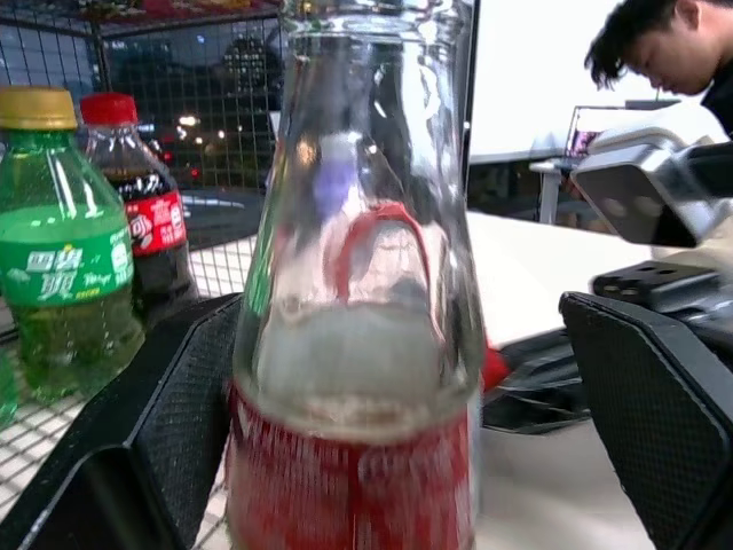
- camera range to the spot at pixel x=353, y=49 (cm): 6.8
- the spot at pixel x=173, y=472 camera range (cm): 6.3
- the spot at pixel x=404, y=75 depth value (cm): 7.0
